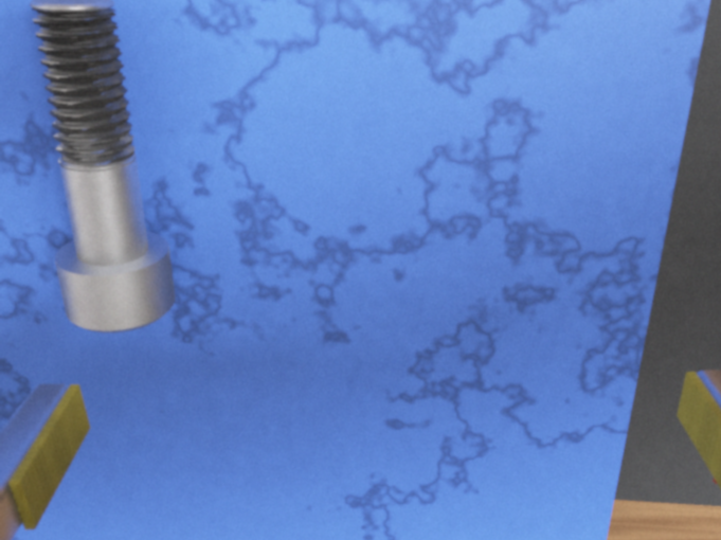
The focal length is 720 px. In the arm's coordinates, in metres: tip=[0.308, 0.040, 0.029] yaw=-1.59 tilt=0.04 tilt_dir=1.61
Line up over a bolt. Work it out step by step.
Bolt: at (100, 173)
Spot straight below the gripper: (389, 252)
Gap right in the picture ≈ -0.060 m
Gap up in the picture ≈ 0.028 m
Picture right, in the arm's axes = (cos(yaw), sin(yaw)) = (cos(-1.59), sin(-1.59)) = (-0.019, -1.000)
Picture up, in the arm's axes = (-sin(yaw), cos(yaw)) = (1.000, -0.019)
Move = gap right · picture right + gap up · picture up = -0.060 · (-0.019, -1.000) + 0.028 · (1.000, -0.019) = (0.029, 0.059) m
New position = tip + move = (0.308, 0.040) + (0.029, 0.059) = (0.337, 0.099) m
Distance to move = √(0.029² + 0.059²) = 0.066 m
Lined up before the move (within 0.02 m)? 0.066 ≥ 0.02, so no
